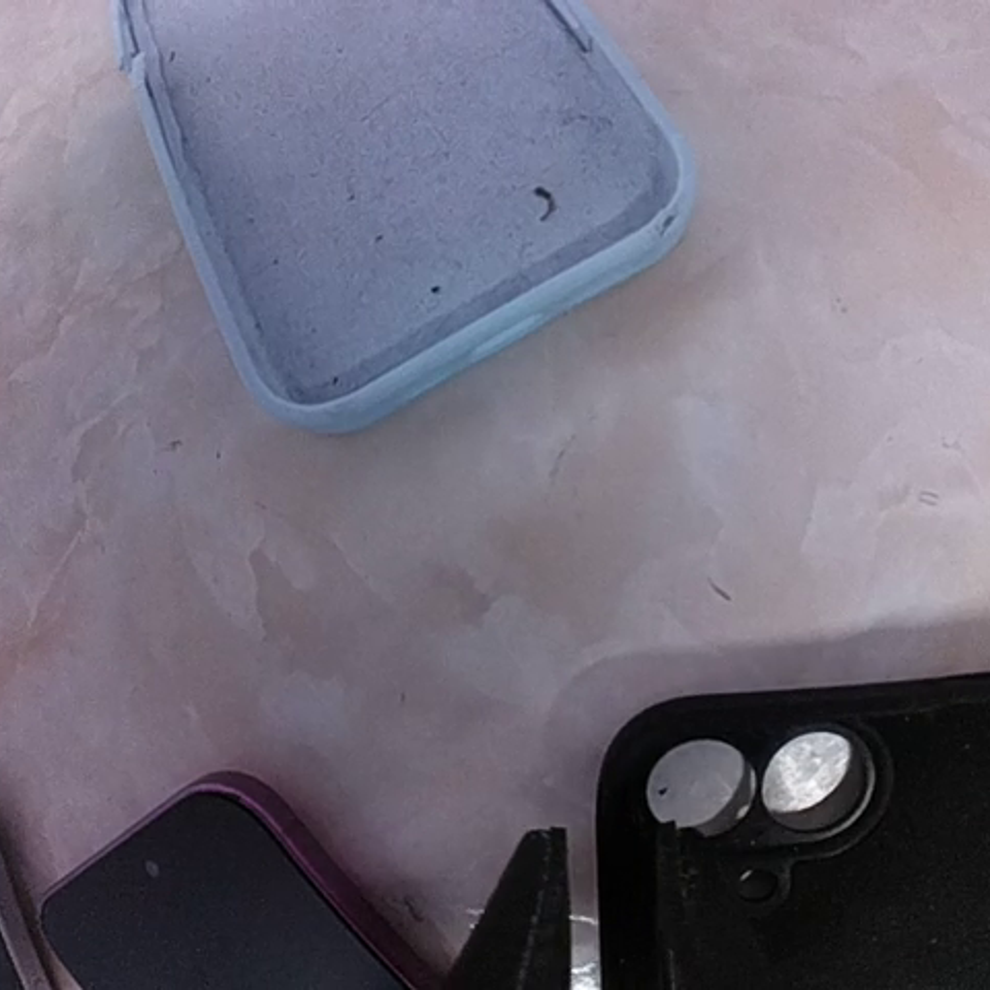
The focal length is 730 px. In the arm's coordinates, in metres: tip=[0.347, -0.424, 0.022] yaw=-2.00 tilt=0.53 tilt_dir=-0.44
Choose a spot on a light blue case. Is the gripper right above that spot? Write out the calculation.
Light blue case: pixel (405, 196)
Spot straight below the gripper: (610, 834)
Error right in the image ~ -0.031 m
Error up in the image ~ 0.100 m
Image right, in the arm's axes = (cos(yaw), sin(yaw)) = (cos(-2.00), sin(-2.00)) = (-0.416, -0.909)
Image up, in the arm's axes = (-sin(yaw), cos(yaw)) = (0.909, -0.416)
Move = error right * image right + error up * image up = -0.031 * (-0.416, -0.909) + 0.100 * (0.909, -0.416) = (0.104, -0.013) m
New position = tip + move = (0.347, -0.424) + (0.104, -0.013) = (0.451, -0.437) m
Distance to move = sqrt(0.104**2 + (-0.013)**2) = 0.105 m
Lined up (within 0.02 m)? 0.105 >= 0.02, so no
